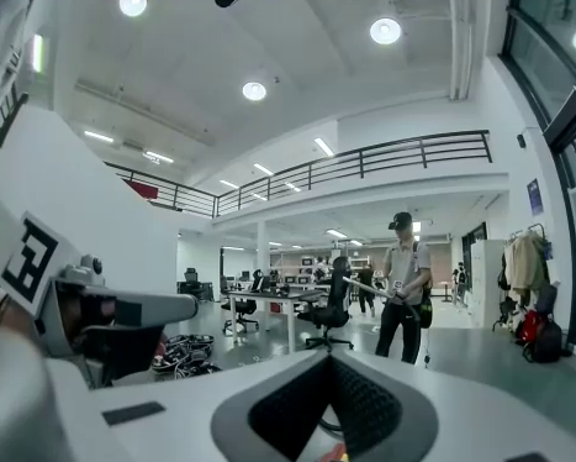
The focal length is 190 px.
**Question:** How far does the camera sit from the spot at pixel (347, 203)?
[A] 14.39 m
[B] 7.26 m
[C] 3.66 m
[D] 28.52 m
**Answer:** C

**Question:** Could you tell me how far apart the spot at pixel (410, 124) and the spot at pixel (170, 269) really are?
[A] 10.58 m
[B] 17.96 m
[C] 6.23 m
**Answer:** C

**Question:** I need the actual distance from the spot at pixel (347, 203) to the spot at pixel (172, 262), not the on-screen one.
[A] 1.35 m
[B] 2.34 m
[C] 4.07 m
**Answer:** C

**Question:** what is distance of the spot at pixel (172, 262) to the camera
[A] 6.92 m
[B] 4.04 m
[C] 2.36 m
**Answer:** B

